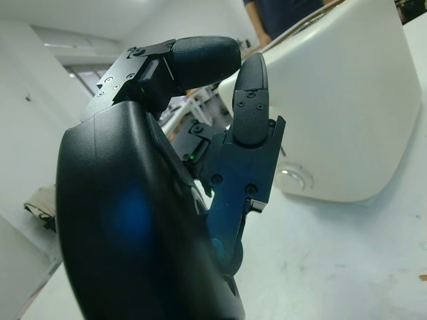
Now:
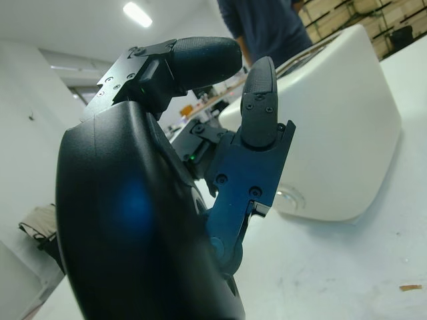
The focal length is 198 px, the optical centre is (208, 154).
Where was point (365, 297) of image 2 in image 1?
[379, 286]
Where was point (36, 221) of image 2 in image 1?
[41, 201]
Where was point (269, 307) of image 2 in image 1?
[271, 293]
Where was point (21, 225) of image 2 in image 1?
[26, 205]
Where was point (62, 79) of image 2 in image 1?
[57, 58]
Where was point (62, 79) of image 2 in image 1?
[57, 57]
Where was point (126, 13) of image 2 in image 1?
out of view
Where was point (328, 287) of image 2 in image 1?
[337, 274]
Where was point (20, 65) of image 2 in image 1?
[13, 43]
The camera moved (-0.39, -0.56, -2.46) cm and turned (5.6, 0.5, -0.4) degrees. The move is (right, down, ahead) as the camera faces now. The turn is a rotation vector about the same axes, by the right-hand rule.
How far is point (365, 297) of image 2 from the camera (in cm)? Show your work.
Same point in image 1: (379, 286)
Lens distortion: too large to triangulate
Depth by eye: about 15.5 cm
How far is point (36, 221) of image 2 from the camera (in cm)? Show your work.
Same point in image 1: (41, 201)
Lens distortion: small
With the camera's turn undone = (41, 201) rotated by (-5.6, -0.5, 0.4) degrees = (33, 221)
Shift in x = 33 - 36 = -3 px, too small to triangulate
Depth by eye: about 168.8 cm
